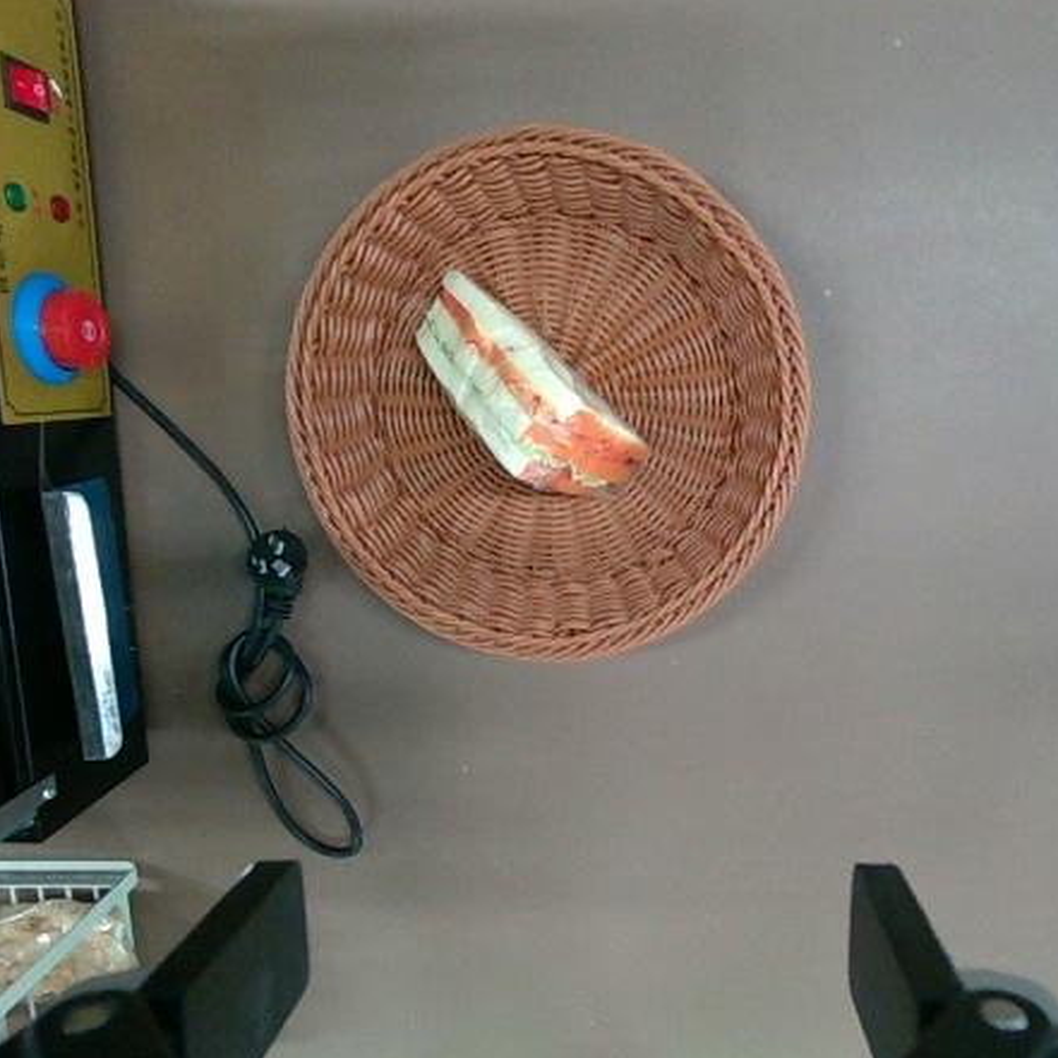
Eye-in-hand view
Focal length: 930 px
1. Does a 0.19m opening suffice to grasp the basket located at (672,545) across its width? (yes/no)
No.
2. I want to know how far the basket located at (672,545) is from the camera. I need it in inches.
22.6in.
